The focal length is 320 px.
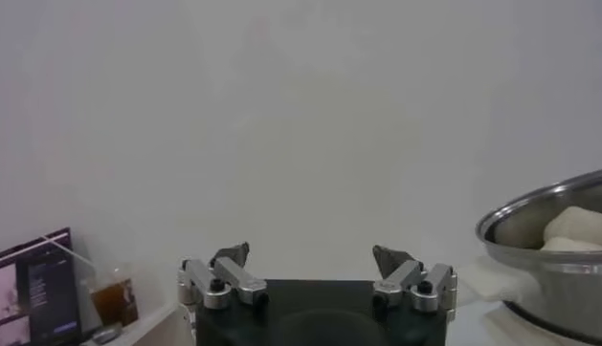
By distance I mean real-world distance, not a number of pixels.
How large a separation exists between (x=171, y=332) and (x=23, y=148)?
57.7cm

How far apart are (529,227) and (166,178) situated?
0.693m

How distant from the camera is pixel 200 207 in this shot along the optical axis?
71.6 centimetres

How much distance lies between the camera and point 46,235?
75.5 cm

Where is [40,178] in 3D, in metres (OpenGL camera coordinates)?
(-0.637, -0.013, -0.761)

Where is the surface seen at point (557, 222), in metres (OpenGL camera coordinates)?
(0.329, -0.063, -0.400)

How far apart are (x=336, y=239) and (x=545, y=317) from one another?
1.406 feet

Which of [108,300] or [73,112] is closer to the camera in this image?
[108,300]

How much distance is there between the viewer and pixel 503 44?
2.090 feet

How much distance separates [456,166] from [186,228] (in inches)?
23.87

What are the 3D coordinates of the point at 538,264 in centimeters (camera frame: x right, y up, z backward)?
(20.2, -7.8, -26.5)

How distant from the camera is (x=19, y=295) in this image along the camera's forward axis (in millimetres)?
721

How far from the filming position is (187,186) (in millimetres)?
720

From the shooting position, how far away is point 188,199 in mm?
720

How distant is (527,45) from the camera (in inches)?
24.86

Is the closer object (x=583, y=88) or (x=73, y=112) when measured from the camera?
(x=583, y=88)

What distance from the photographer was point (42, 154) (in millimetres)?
759

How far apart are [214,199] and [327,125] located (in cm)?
30.2

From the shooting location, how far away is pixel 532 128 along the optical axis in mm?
630

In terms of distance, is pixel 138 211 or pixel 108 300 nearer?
pixel 108 300

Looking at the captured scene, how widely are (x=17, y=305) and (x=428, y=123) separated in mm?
1006
